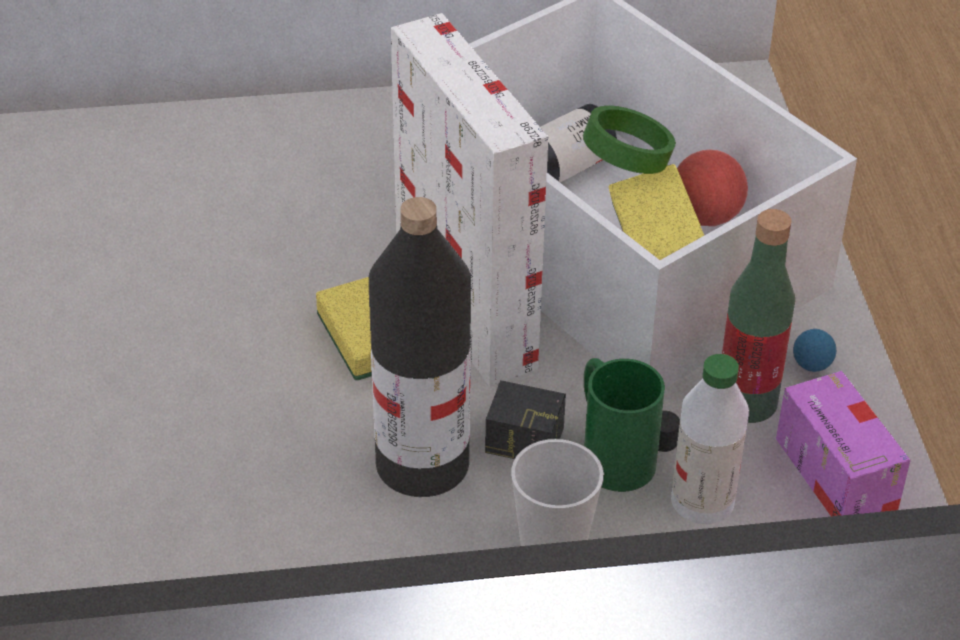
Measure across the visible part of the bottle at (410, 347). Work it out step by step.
Actual size ≈ 8.6 cm
Edges: (371, 347), (470, 347)
Apparent size = 470 - 371 = 99 px
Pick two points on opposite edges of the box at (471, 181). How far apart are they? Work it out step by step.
Actual size ≈ 32.0 cm
Edges: (468, 44), (476, 368)
Apparent size = √((476 - 468)² + (368 - 44)²) = 324 px
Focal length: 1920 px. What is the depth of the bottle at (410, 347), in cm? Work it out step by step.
Depth = focal length · actual size / apparent size = 1920 · 8.6 / 99 = 166.8 cm
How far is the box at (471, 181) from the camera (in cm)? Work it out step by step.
Depth = focal length · actual size / apparent size = 1920 · 32.0 / 324 = 189.6 cm
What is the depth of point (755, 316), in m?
1.742
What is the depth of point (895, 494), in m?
1.737
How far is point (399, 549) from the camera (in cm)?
172.0
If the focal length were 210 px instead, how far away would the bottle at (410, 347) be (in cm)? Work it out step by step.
Depth = focal length · actual size / apparent size = 210 · 8.6 / 99 = 18.2 cm
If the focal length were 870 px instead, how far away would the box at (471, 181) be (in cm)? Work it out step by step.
Depth = focal length · actual size / apparent size = 870 · 32.0 / 324 = 85.9 cm
